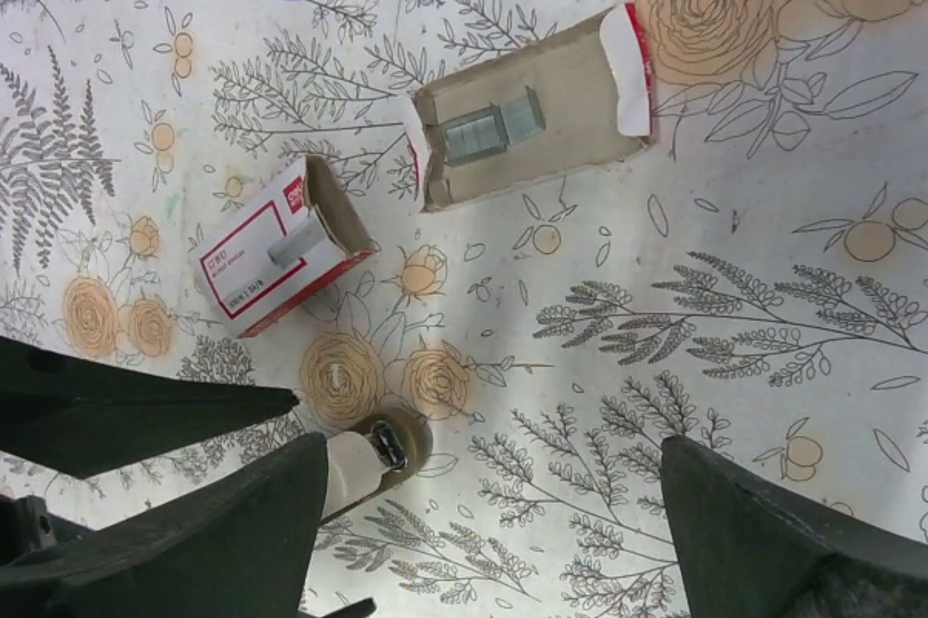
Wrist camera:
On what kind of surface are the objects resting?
The objects are resting on a light-coloured surface with a printed botanical pattern.

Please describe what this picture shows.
The picture shows an opened red and white box in two parts with small silver strips, along with a partly visible beige and metallic object, beneath the dark jaws of a gripper.

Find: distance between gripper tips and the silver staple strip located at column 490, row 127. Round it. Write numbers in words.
eleven centimetres

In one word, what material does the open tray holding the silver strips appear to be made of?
Cardboard

